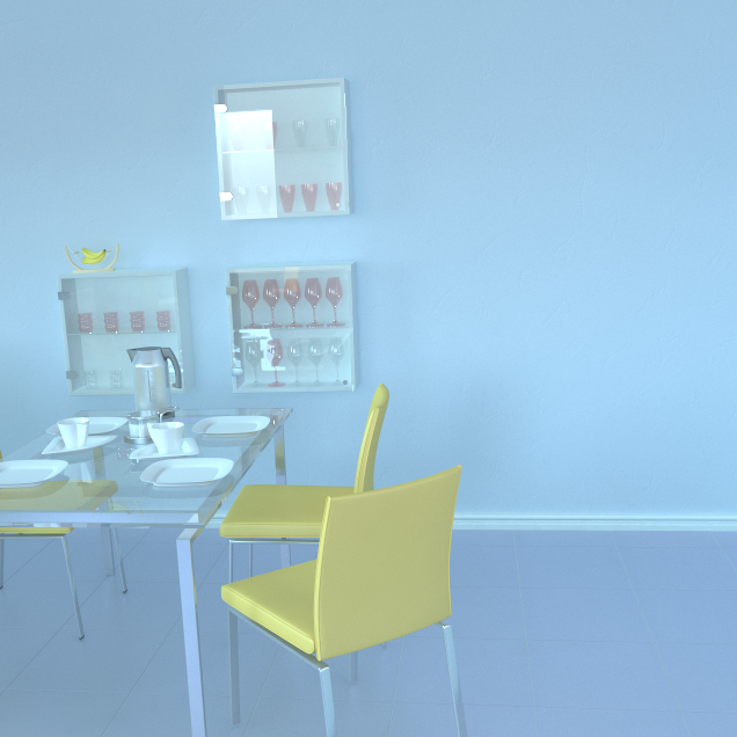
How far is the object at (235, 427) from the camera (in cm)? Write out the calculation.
Opposite edges: (193, 426), (267, 424)
Real size ≈ 22.5 cm
Size in the image = √((267 − 193)² + (426 − 424)²) = 74 px
Focal length ≈ 1030 px
Distance from the camera = focal length × real size / size in the image = 1030 × 22.5 / 74 = 313.2 cm
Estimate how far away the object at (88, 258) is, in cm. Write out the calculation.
Opposite edges: (65, 255), (118, 253)
Real size ≈ 19.8 cm
Size in the image = √((118 − 65)² + (255 − 253)²) = 53 px
Distance from the camera = focal length × real size / size in the image = 1030 × 19.8 / 53 = 384.8 cm
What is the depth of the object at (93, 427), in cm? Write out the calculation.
Opposite edges: (51, 426), (122, 426)
Real size ≈ 21.7 cm
Size in the image = 122 − 51 = 71 px
Distance from the camera = focal length × real size / size in the image = 1030 × 21.7 / 71 = 314.8 cm
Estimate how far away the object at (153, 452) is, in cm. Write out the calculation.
Opposite edges: (129, 453), (198, 447)
Real size ≈ 19.2 cm
Size in the image = √((198 − 129)² + (453 − 447)²) = 69 px
Distance from the camera = focal length × real size / size in the image = 1030 × 19.2 / 69 = 286.6 cm
